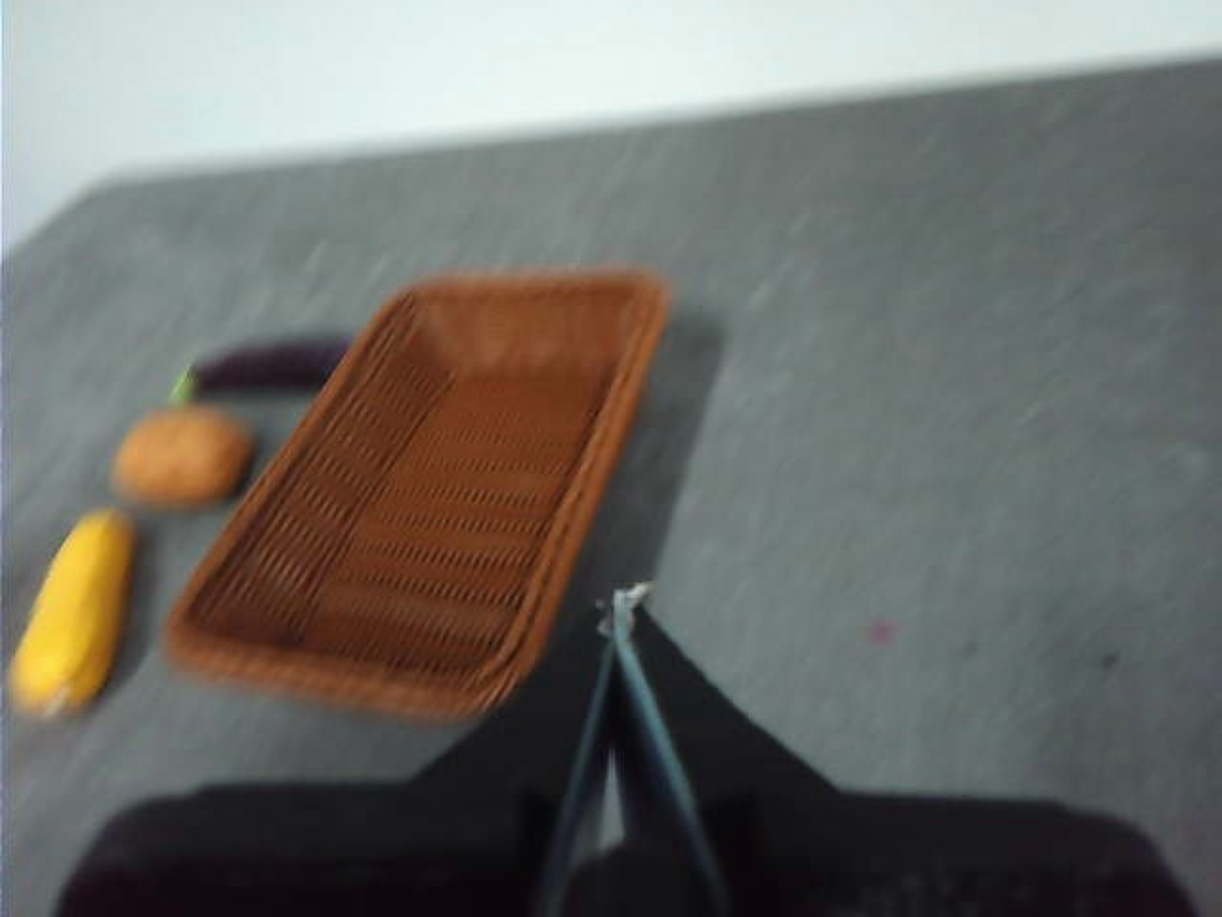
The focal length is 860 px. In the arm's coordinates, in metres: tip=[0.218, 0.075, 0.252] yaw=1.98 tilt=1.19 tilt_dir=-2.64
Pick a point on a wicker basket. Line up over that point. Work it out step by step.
Wicker basket: pixel (430, 486)
Spot straight below the gripper: below the picture
Gap right in the picture ~ -0.164 m
Gap up in the picture ~ 0.271 m
Picture right, in the arm's axes = (cos(yaw), sin(yaw)) = (cos(1.98), sin(1.98)) = (-0.398, 0.917)
Picture up, in the arm's axes = (-sin(yaw), cos(yaw)) = (-0.917, -0.398)
Move = gap right * picture right + gap up * picture up = -0.164 * (-0.398, 0.917) + 0.271 * (-0.917, -0.398) = (-0.183, -0.258) m
New position = tip + move = (0.218, 0.075) + (-0.183, -0.258) = (0.035, -0.183) m
Distance to move = sqrt((-0.183)**2 + (-0.258)**2) = 0.316 m
Already lined up (within 0.02 m)? 0.316 >= 0.02, so no
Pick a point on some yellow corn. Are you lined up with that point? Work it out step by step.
Yellow corn: pixel (73, 610)
Spot straight below the gripper: below the picture
Gap right in the picture ~ -0.348 m
Gap up in the picture ~ 0.199 m
Picture right, in the arm's axes = (cos(yaw), sin(yaw)) = (cos(1.98), sin(1.98)) = (-0.398, 0.917)
Picture up, in the arm's axes = (-sin(yaw), cos(yaw)) = (-0.917, -0.398)
Move = gap right * picture right + gap up * picture up = -0.348 * (-0.398, 0.917) + 0.199 * (-0.917, -0.398) = (-0.044, -0.398) m
New position = tip + move = (0.218, 0.075) + (-0.044, -0.398) = (0.174, -0.323) m
Distance to move = sqrt((-0.044)**2 + (-0.398)**2) = 0.400 m
Lined up (within 0.02 m)? 0.400 >= 0.02, so no
